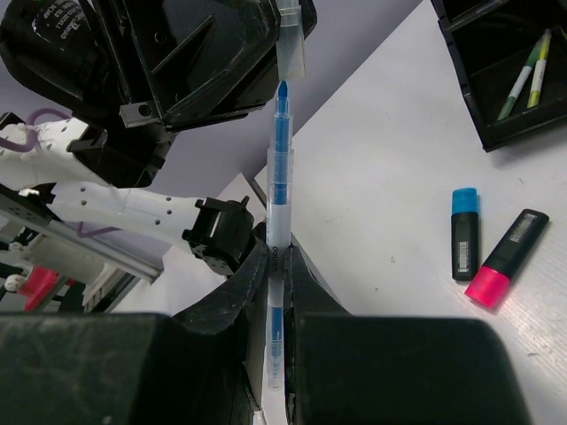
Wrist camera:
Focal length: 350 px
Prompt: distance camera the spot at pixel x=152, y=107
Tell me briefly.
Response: Somewhere near 16.9 cm.

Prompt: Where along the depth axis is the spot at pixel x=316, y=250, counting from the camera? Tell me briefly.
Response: That's 50.5 cm.

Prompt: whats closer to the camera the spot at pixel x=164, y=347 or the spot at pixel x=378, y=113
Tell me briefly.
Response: The spot at pixel x=164, y=347 is nearer the lens.

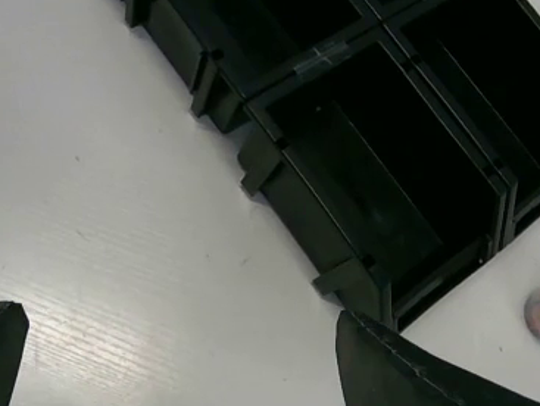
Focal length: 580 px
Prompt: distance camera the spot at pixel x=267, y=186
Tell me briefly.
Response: Somewhere near 41.4 cm.

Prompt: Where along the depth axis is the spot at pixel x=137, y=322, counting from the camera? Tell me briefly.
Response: That's 37.8 cm.

